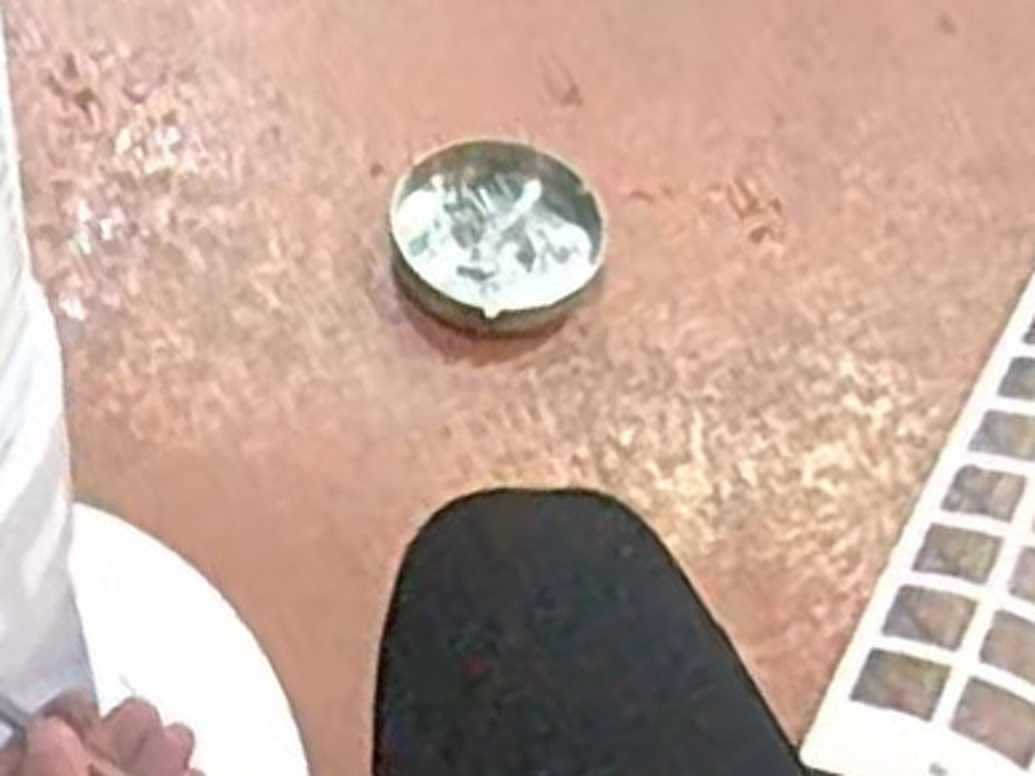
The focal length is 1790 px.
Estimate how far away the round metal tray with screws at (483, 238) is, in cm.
103.2
